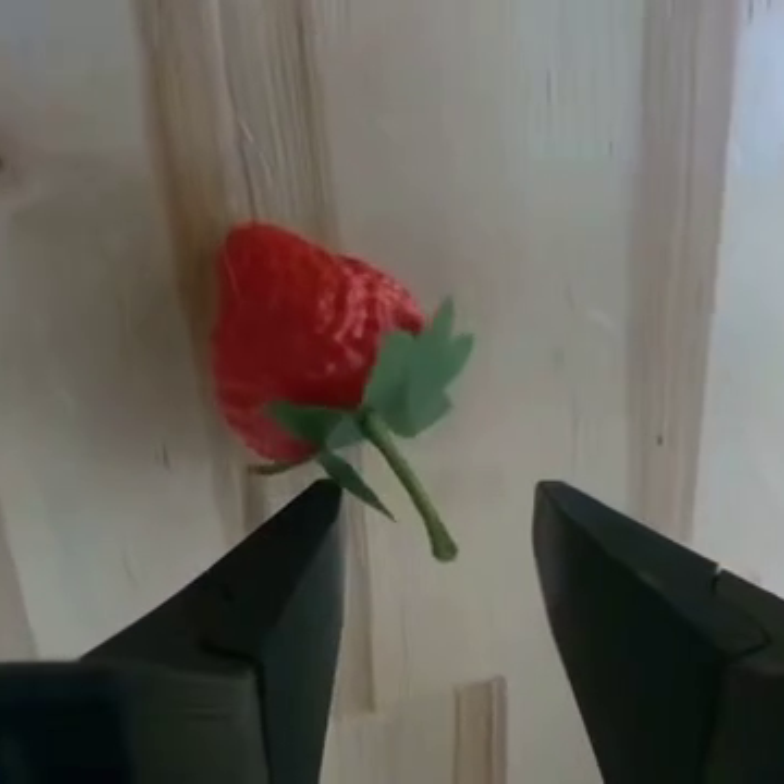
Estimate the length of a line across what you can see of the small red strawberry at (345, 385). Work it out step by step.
Physical size ≈ 3.1 cm
Opposite edges: (313, 458), (393, 280)
Size in the image = √((393 - 313)² + (458 - 280)²) = 195 px
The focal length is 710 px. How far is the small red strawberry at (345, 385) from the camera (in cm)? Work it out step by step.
Depth = focal length × physical size / size in the image = 710 × 3.1 / 195 = 11.3 cm
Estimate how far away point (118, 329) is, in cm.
11.0
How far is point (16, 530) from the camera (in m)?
0.114
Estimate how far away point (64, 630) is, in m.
0.121
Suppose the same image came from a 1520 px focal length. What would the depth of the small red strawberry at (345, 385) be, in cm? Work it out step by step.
Depth = focal length × physical size / size in the image = 1520 × 3.1 / 195 = 24.2 cm
